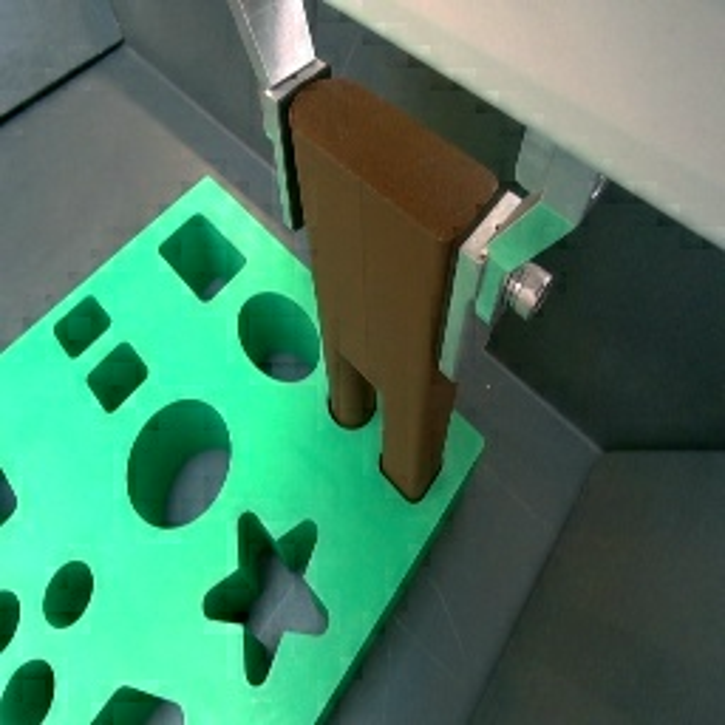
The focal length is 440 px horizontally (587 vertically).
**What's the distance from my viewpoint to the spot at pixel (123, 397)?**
28 cm.

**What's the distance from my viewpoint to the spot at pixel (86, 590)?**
22 cm.

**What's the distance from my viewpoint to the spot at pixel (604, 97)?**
7 cm.

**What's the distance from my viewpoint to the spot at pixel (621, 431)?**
27 cm.

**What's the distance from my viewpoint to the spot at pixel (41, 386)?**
25 cm.

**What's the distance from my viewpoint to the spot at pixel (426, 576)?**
25 cm.

